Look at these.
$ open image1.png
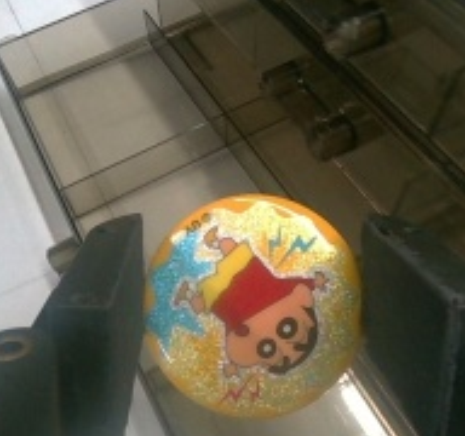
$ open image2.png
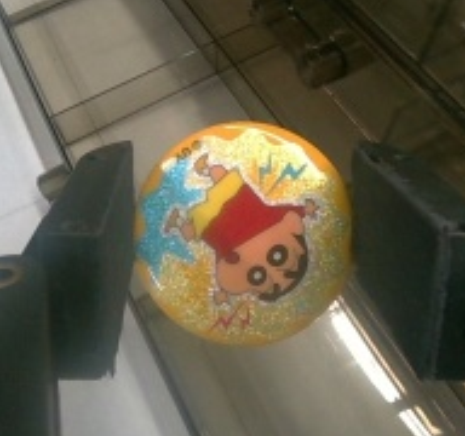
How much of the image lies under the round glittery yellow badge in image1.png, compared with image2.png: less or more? Less.
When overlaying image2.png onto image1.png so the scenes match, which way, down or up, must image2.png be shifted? Down.
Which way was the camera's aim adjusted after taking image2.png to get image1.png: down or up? Up.
